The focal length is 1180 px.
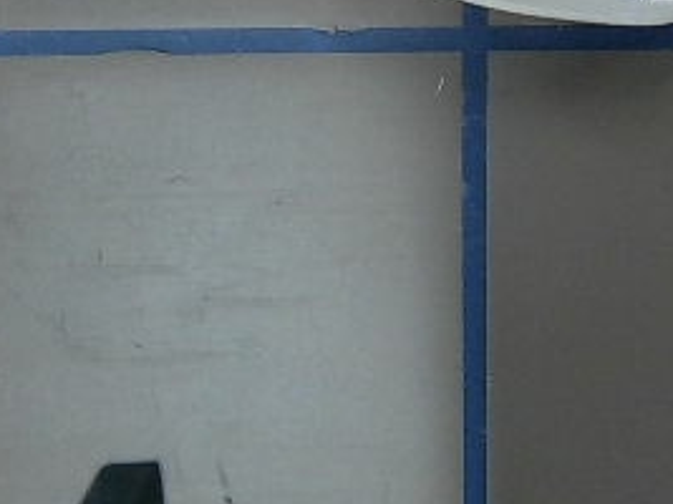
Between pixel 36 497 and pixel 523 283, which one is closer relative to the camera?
pixel 523 283

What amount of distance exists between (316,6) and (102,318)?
0.15 m

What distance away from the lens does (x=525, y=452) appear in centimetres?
48.6

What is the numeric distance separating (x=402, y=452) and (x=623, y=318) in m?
0.11

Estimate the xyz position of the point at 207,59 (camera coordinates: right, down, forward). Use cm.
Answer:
(-5.0, -7.5, 46.2)

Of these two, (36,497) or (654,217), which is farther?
(36,497)

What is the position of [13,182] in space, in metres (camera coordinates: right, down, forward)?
(-0.127, -0.028, 0.479)

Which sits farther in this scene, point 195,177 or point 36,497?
point 36,497

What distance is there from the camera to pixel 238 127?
46.7 centimetres

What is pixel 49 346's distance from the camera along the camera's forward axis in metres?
0.49

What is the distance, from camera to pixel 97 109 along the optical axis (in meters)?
0.47

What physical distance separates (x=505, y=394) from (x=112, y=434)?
0.16m

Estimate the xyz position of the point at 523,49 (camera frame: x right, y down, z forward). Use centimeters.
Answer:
(7.2, -7.9, 45.0)

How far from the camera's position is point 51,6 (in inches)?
18.20

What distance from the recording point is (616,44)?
44.7cm

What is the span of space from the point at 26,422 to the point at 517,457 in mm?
202

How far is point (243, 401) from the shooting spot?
0.49 meters

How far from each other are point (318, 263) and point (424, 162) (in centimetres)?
5.9

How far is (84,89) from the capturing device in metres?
0.47

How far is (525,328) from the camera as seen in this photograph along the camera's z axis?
47.5cm

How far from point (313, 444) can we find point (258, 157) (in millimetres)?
121
